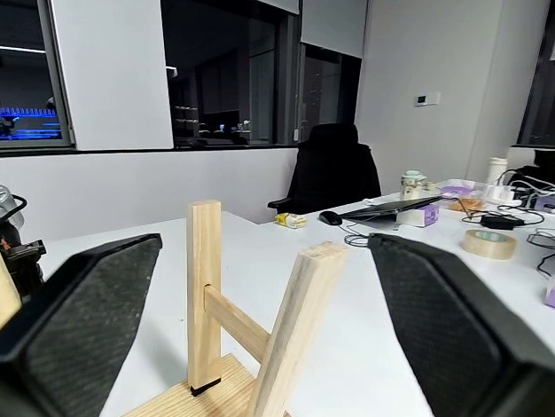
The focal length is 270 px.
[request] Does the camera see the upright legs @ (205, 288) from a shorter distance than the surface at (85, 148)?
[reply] yes
